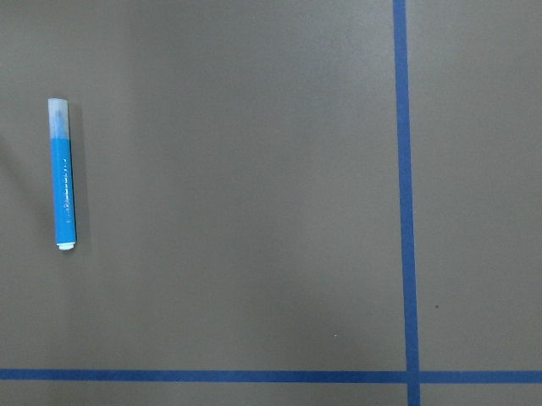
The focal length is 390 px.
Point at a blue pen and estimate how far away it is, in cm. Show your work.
Pixel: (61, 156)
Endpoints: (57, 99), (66, 249)
Size in the image = sqrt((66 - 57)^2 + (249 - 99)^2) = 150 px
Real size ≈ 13.2 cm
Depth = focal length * real size / size in the image = 390 * 13.2 / 150 = 34.3 cm
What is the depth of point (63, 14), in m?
0.36
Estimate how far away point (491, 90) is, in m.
0.31
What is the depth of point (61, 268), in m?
0.35
